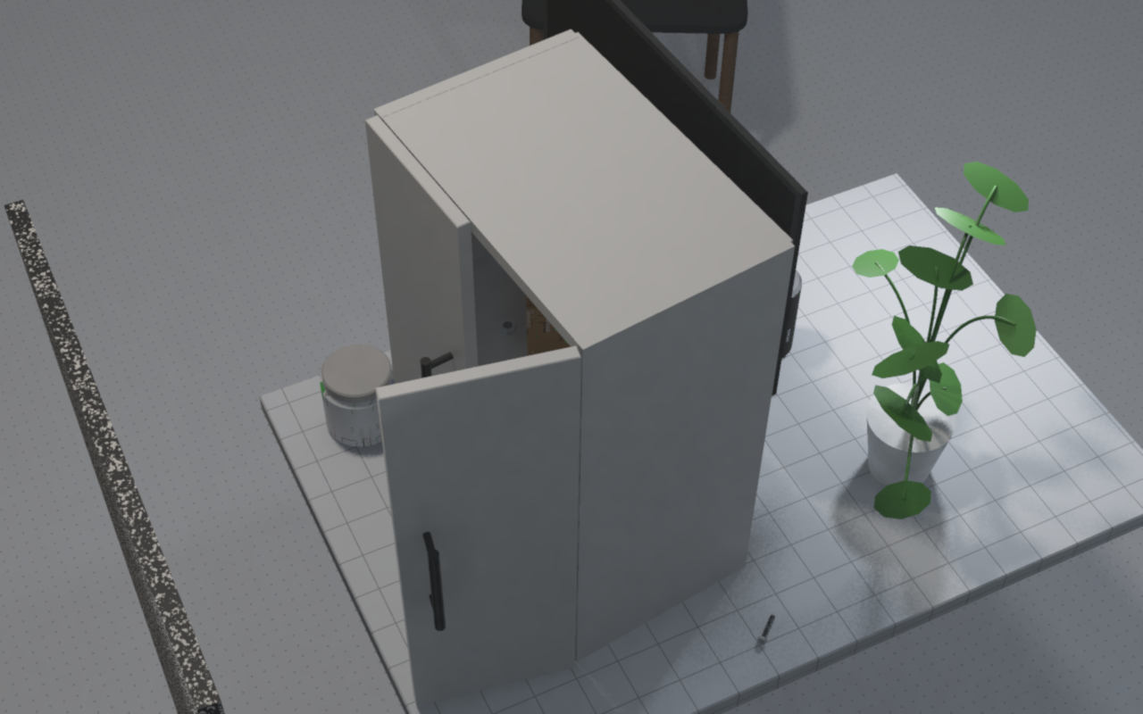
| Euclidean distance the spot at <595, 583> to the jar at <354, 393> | 0.40 m |
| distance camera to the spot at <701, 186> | 1.58 m |
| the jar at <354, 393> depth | 1.96 m |
